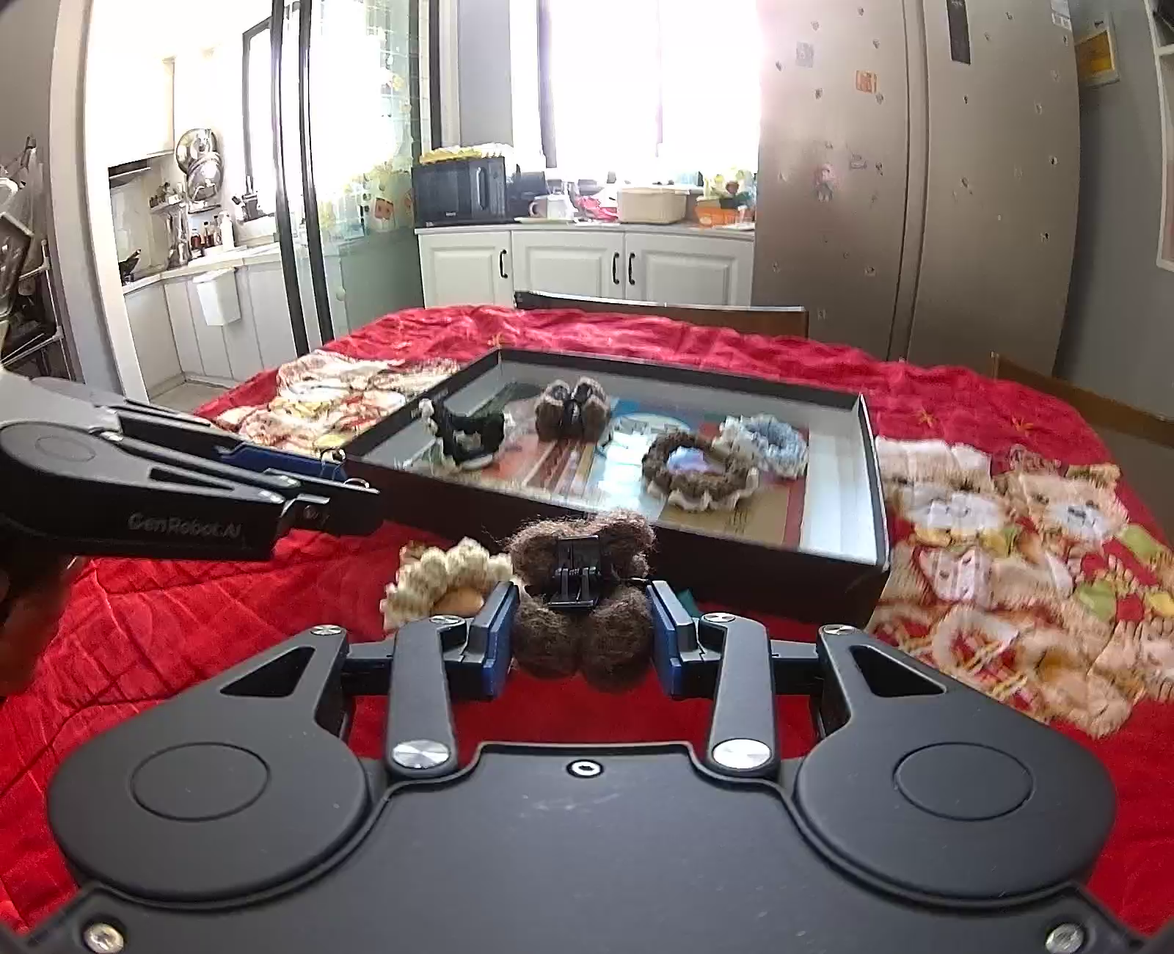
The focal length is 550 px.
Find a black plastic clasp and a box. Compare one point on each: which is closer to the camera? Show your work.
Black plastic clasp: at (577, 584), depth ≈ 14.1 cm
Box: at (813, 571), depth ≈ 22.9 cm
Comparison: 14.1 < 22.9
Closer: black plastic clasp
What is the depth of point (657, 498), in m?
0.335
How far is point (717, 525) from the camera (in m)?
0.309
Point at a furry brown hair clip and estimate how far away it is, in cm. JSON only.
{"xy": [605, 643], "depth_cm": 12.5}
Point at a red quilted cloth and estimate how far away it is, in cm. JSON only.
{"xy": [144, 630], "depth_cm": 22.6}
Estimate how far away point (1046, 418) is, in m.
0.430
